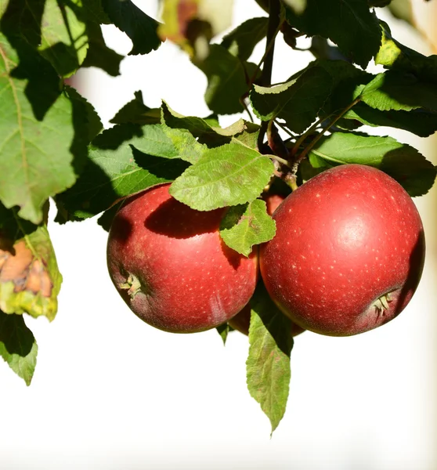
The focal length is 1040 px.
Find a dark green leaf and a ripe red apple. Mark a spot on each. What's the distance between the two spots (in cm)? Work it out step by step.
Dark green leaf: at (269, 356), depth ≈ 49.6 cm
Ripe red apple: at (344, 252), depth ≈ 44.4 cm
Difference across the image ≈ 5.8 cm
Depth difference = 49.6 - 44.4 = 5.2 cm
Total distance = √(difference across the image² + depth difference²) = √(5.8² + 5.2²) = 7.8 cm
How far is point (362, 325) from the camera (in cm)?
46.6
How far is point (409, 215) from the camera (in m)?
0.460
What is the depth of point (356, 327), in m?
0.465
